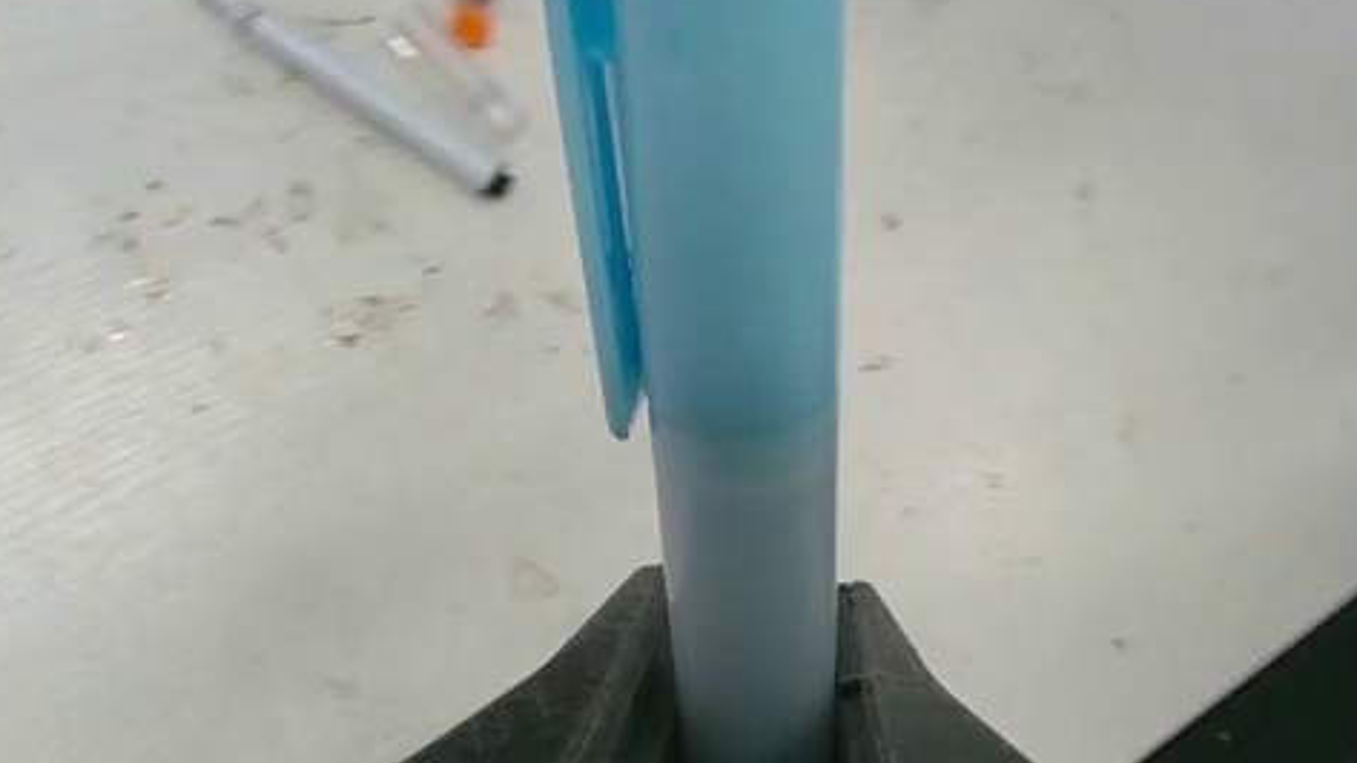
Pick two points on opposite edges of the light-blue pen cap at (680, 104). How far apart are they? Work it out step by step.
True span: about 1.9 cm
Edge pixels: (560, 104), (839, 104)
Span in the image = 839 - 560 = 279 px
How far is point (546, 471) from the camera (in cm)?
33.1
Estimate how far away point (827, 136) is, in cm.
7.8
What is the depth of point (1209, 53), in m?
0.446
